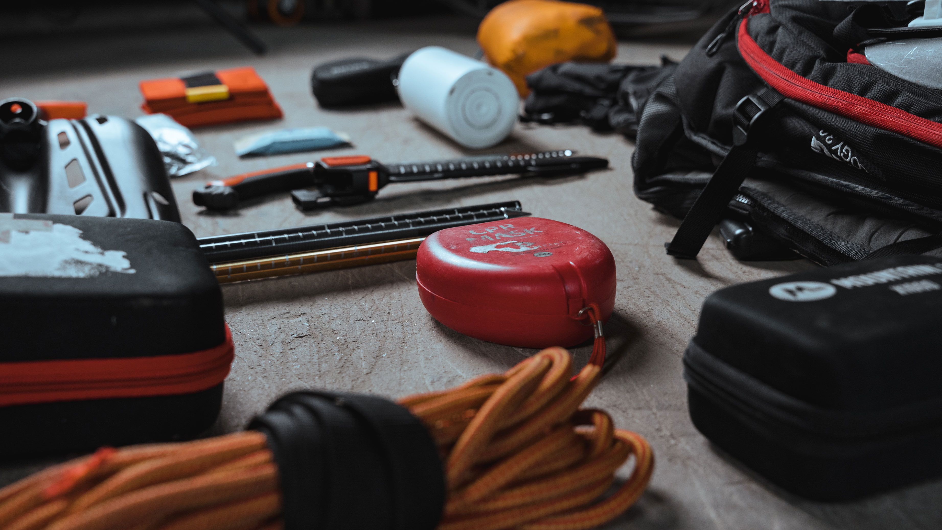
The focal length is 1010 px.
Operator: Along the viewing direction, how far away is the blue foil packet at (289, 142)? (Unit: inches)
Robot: Its depth is about 45.6 inches.
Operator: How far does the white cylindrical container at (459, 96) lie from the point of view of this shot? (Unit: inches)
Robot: The camera is 44.7 inches from the white cylindrical container at (459, 96).
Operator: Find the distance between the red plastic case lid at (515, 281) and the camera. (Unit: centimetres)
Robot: Close to 70.5 centimetres.
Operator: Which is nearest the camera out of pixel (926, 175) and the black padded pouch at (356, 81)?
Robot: Pixel (926, 175) is closer to the camera.
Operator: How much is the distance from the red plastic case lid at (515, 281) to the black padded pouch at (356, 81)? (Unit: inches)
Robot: About 28.3 inches apart.
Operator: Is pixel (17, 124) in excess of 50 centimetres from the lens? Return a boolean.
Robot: true
